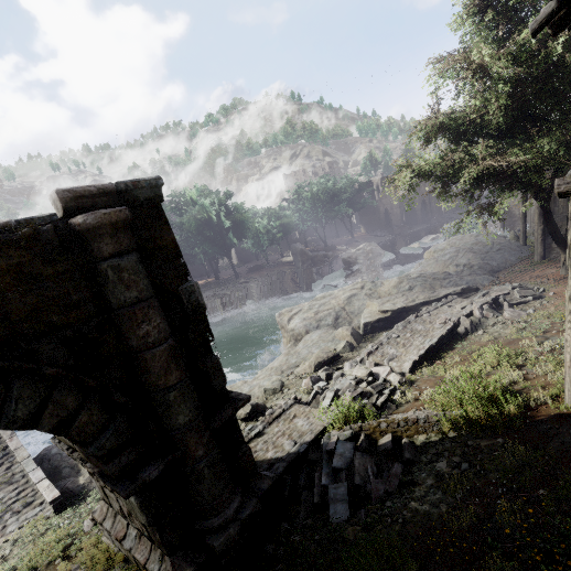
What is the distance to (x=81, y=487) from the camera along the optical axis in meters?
11.3

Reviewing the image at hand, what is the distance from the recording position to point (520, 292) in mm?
14609

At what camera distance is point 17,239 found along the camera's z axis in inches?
163

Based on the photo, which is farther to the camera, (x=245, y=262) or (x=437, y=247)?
(x=245, y=262)

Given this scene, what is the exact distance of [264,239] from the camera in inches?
2098

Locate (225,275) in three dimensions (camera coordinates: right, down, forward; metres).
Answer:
(-8.94, -1.43, 54.44)

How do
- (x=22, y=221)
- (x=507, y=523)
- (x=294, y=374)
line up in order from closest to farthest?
(x=507, y=523), (x=22, y=221), (x=294, y=374)

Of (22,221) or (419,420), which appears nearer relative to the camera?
(22,221)

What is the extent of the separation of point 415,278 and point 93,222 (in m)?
18.3

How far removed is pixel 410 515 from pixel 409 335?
811cm

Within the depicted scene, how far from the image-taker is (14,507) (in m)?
10.8

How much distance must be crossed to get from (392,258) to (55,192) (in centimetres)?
4697

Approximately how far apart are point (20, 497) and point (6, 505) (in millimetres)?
375

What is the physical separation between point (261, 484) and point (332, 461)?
4.99ft

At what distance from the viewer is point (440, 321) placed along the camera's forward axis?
42.4 feet

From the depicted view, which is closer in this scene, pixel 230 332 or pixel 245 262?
pixel 230 332

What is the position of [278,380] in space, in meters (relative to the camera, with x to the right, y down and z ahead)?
(-0.23, 3.52, 12.77)

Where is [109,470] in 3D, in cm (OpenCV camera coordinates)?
(-229, 243, 462)

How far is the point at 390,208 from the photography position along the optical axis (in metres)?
71.1

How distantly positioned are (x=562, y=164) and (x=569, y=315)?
9.46 metres

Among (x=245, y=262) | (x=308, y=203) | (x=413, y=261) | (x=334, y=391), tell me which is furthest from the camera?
(x=245, y=262)

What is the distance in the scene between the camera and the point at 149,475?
15.4ft

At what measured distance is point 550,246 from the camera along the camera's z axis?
20.8m
